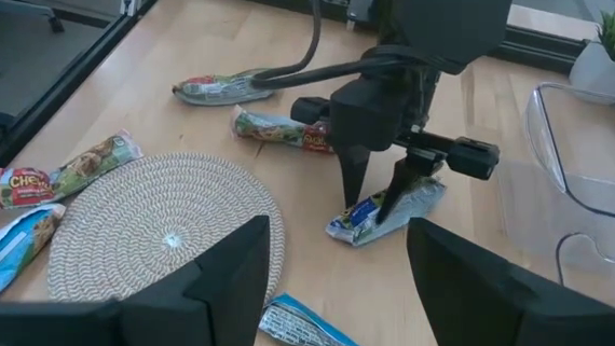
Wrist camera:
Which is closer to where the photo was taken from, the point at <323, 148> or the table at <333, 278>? the table at <333, 278>
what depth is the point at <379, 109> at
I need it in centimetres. 24.3 centimetres
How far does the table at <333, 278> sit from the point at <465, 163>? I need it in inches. 5.8 inches
